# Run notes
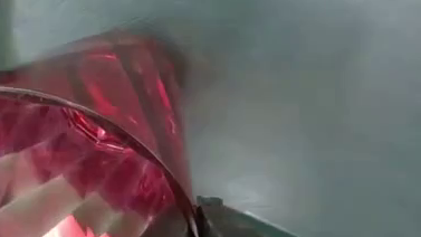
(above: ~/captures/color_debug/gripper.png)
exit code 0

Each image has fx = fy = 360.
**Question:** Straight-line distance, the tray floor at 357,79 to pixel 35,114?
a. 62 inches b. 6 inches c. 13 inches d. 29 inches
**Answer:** b.

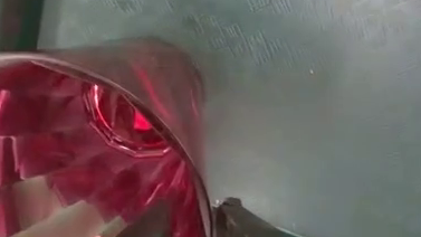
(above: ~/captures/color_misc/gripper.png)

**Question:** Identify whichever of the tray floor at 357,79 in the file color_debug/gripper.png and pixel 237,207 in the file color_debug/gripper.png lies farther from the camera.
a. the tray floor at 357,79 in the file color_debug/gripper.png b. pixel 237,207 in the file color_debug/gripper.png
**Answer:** b.

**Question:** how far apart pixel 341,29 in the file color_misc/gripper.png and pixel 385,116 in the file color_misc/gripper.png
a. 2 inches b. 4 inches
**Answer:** a.

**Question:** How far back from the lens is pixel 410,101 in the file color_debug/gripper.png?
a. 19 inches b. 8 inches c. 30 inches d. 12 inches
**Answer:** b.

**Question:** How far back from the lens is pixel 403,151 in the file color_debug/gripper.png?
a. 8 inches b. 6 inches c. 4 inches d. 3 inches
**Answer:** a.

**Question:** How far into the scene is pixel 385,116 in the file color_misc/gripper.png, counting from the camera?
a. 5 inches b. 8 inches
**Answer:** b.

